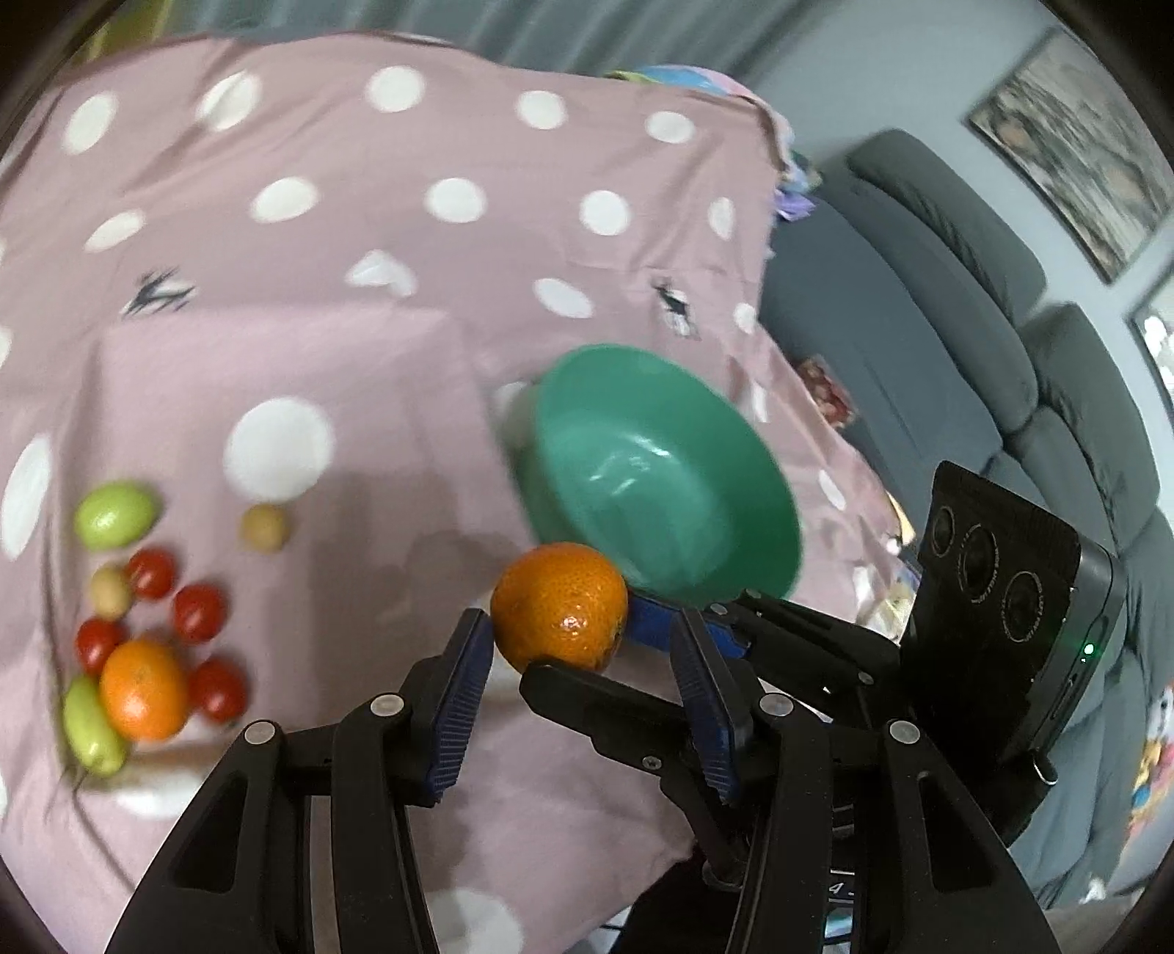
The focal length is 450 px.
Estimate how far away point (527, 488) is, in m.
0.251
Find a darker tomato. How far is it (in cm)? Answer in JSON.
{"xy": [210, 614], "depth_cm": 14.9}
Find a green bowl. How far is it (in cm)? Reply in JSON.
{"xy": [637, 465], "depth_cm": 35.8}
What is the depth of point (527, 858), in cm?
17.0
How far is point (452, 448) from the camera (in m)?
0.260
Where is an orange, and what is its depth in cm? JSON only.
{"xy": [560, 601], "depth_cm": 11.5}
